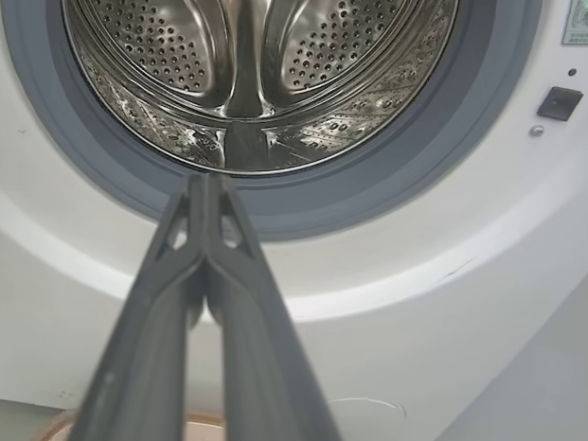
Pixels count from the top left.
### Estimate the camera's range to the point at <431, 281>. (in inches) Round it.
Close to 17 inches.

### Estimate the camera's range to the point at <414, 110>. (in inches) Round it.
Close to 16 inches.

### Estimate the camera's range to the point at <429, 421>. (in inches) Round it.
Close to 22 inches.

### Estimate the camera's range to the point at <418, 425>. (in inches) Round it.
Close to 23 inches.

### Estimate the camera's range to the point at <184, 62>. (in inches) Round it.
Close to 27 inches.

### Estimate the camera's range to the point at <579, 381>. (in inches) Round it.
Close to 33 inches.

